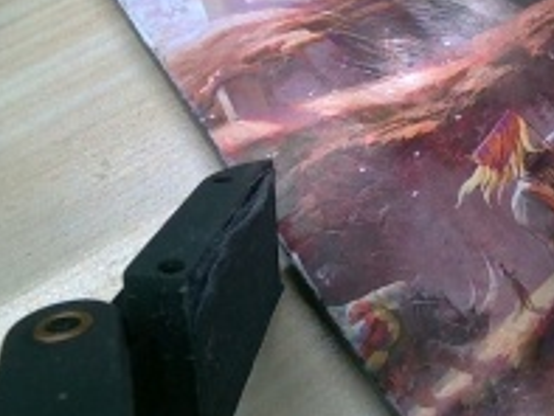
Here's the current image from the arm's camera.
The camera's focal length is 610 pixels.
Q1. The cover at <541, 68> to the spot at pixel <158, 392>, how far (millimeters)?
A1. 95 mm.

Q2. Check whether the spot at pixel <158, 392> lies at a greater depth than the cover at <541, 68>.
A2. No.

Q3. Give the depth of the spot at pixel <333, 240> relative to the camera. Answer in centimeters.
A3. 11 cm.

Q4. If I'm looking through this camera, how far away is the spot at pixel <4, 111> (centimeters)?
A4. 13 cm.

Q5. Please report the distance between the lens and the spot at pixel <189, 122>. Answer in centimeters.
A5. 13 cm.

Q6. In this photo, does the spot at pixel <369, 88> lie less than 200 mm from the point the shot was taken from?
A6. Yes.

